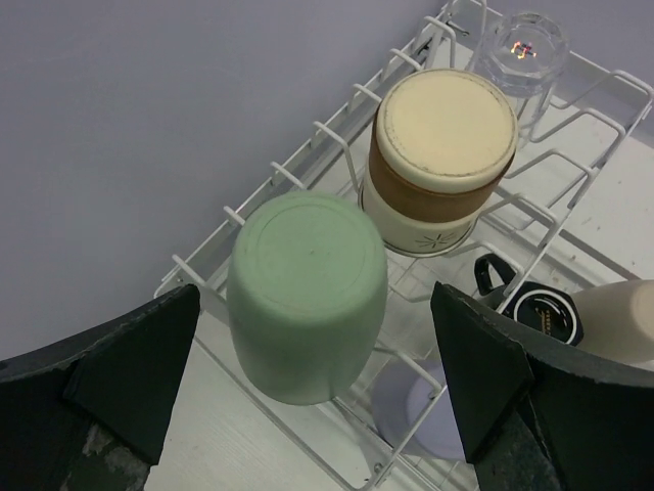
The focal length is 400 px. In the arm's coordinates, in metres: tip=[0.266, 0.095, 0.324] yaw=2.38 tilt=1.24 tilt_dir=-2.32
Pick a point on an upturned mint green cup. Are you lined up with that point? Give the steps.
Upturned mint green cup: at (307, 297)
Spot straight below the gripper: (311, 314)
Gap right in the image ≈ -0.001 m
Gap up in the image ≈ 0.002 m
Image right, in the arm's axes = (cos(yaw), sin(yaw)) = (cos(2.38), sin(2.38)) = (-0.724, 0.690)
Image up, in the arm's axes = (-sin(yaw), cos(yaw)) = (-0.690, -0.724)
Move = gap right × image right + gap up × image up = -0.001 × (-0.724, 0.690) + 0.002 × (-0.690, -0.724) = (-0.001, -0.002) m
New position = tip + move = (0.266, 0.095) + (-0.001, -0.002) = (0.265, 0.093) m
Distance to move = √((-0.001)² + (-0.002)²) = 0.002 m
Lined up (within 0.02 m)? 0.002 < 0.02, so yes
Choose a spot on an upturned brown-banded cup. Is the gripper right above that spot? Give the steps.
Upturned brown-banded cup: at (441, 153)
Spot straight below the gripper: (311, 314)
Gap right in the image ≈ 0.056 m
Gap up in the image ≈ 0.070 m
Image right, in the arm's axes = (cos(yaw), sin(yaw)) = (cos(2.38), sin(2.38)) = (-0.724, 0.690)
Image up, in the arm's axes = (-sin(yaw), cos(yaw)) = (-0.690, -0.724)
Move = gap right × image right + gap up × image up = 0.056 × (-0.724, 0.690) + 0.070 × (-0.690, -0.724) = (-0.089, -0.012) m
New position = tip + move = (0.266, 0.095) + (-0.089, -0.012) = (0.177, 0.083) m
Distance to move = √((-0.089)² + (-0.012)²) = 0.090 m
Lined up (within 0.02 m)? 0.090 ≥ 0.02, so no
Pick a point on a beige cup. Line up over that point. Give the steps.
Beige cup: at (623, 322)
Spot straight below the gripper: (311, 314)
Gap right in the image ≈ 0.236 m
Gap up in the image ≈ 0.031 m, after correcting for the viewing angle (in raw pixels, the point is below the landing spot)
Image right, in the arm's axes = (cos(yaw), sin(yaw)) = (cos(2.38), sin(2.38)) = (-0.724, 0.690)
Image up, in the arm's axes = (-sin(yaw), cos(yaw)) = (-0.690, -0.724)
Move = gap right × image right + gap up × image up = 0.236 × (-0.724, 0.690) + 0.031 × (-0.690, -0.724) = (-0.192, 0.140) m
New position = tip + move = (0.266, 0.095) + (-0.192, 0.140) = (0.074, 0.235) m
Distance to move = √((-0.192)² + 0.140²) = 0.238 m
Already lined up (within 0.02 m)? 0.238 ≥ 0.02, so no
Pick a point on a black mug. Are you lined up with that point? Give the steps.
Black mug: at (547, 311)
Spot straight below the gripper: (311, 314)
Gap right in the image ≈ 0.169 m
Gap up in the image ≈ 0.038 m
Image right, in the arm's axes = (cos(yaw), sin(yaw)) = (cos(2.38), sin(2.38)) = (-0.724, 0.690)
Image up, in the arm's axes = (-sin(yaw), cos(yaw)) = (-0.690, -0.724)
Move = gap right × image right + gap up × image up = 0.169 × (-0.724, 0.690) + 0.038 × (-0.690, -0.724) = (-0.149, 0.089) m
New position = tip + move = (0.266, 0.095) + (-0.149, 0.089) = (0.117, 0.184) m
Distance to move = √((-0.149)² + 0.089²) = 0.174 m
Lined up (within 0.02 m)? 0.174 ≥ 0.02, so no
